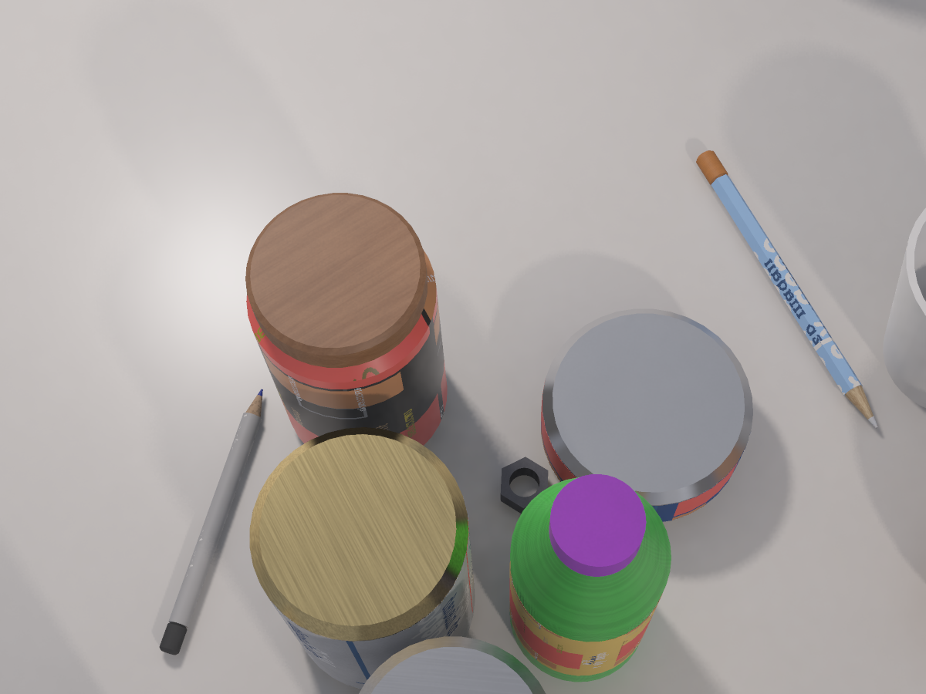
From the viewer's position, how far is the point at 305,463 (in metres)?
0.47

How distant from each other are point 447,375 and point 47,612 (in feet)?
0.63

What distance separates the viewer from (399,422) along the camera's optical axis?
1.782 feet

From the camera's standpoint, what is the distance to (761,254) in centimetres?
61.5

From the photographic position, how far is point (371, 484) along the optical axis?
18.56 inches

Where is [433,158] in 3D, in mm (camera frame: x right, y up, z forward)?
(-14, 88, 647)

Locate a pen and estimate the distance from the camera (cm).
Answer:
[212,529], 57.2 cm

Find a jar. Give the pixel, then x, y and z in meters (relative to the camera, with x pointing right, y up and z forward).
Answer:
(348,318), at (-0.039, 0.010, 0.479)

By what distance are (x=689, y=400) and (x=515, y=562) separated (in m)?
0.12

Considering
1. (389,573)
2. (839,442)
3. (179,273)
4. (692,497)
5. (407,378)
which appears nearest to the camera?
(389,573)

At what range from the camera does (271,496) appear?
471mm

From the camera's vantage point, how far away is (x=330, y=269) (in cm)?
48.6

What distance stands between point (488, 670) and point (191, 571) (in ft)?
0.58

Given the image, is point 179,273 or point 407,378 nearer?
point 407,378

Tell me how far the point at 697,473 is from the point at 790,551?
0.06m

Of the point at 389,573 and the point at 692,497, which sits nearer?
the point at 389,573

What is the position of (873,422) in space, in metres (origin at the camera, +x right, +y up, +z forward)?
(0.172, -0.032, 0.585)

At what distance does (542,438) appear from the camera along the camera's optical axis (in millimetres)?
582

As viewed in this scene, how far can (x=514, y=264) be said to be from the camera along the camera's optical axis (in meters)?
0.62
